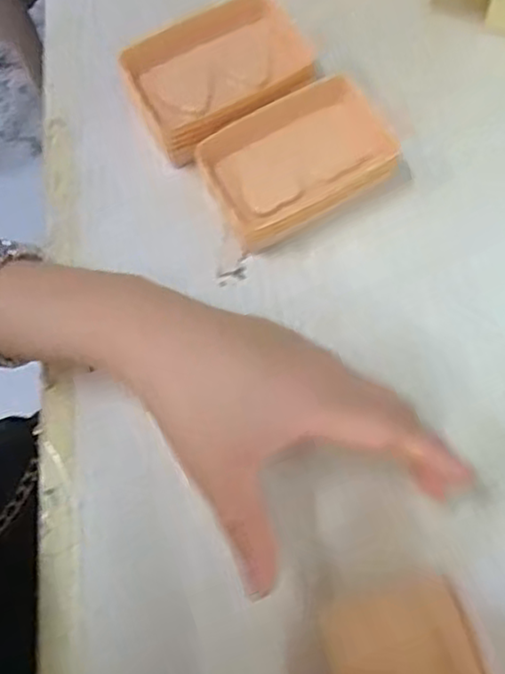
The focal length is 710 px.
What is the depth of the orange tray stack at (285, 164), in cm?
39.8
